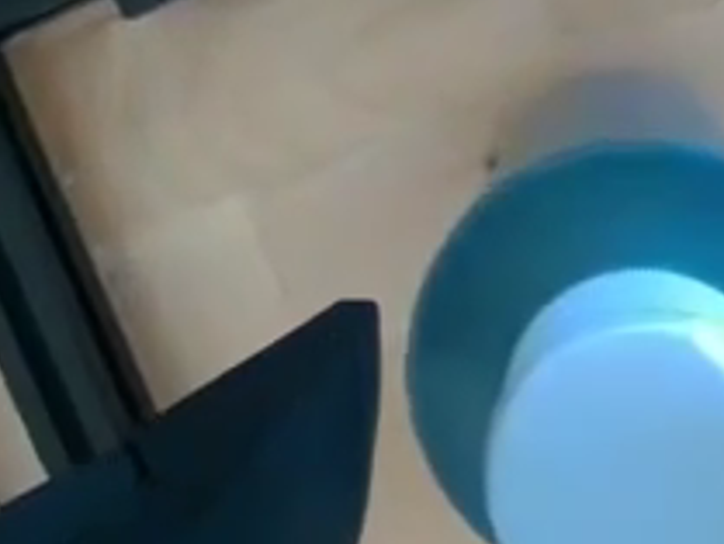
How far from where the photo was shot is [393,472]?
0.27 m

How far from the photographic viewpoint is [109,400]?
0.871ft

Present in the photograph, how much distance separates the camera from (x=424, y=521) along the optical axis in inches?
10.67

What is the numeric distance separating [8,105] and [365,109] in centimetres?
8.2

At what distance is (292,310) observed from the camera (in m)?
0.27

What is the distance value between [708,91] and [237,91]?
105 mm

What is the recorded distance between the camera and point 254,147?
259 millimetres

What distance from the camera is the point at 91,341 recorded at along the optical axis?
0.869ft

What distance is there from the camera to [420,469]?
268mm

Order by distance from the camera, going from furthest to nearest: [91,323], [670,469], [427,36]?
1. [91,323]
2. [427,36]
3. [670,469]

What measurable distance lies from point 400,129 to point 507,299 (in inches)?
5.72

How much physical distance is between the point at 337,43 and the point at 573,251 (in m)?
0.15

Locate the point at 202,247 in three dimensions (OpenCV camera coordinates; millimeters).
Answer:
(-36, -6, 268)

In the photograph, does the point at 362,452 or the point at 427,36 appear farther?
the point at 427,36

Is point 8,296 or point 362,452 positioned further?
point 8,296

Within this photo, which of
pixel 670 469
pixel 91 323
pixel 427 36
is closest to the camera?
pixel 670 469

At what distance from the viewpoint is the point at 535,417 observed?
0.09 m

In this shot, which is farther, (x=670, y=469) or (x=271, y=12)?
(x=271, y=12)

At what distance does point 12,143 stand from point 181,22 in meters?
0.05

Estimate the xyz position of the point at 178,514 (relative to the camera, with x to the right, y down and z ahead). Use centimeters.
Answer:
(-1.0, 1.4, 6.8)

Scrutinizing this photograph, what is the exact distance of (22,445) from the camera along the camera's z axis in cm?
28.5

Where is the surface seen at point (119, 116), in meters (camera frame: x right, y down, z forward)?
(-0.055, -0.036, 0.264)
